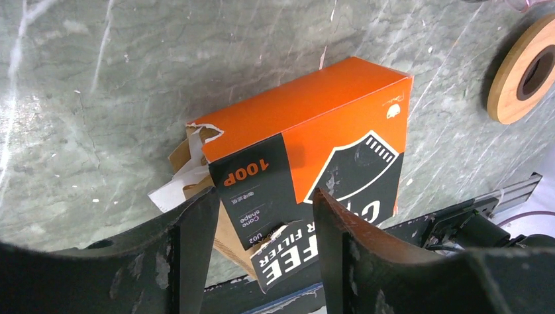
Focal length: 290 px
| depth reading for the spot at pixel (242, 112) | 17.4 cm |
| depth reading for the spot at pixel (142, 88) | 15.6 cm |
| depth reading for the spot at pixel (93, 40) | 13.5 cm |
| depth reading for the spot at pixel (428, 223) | 44.2 cm |
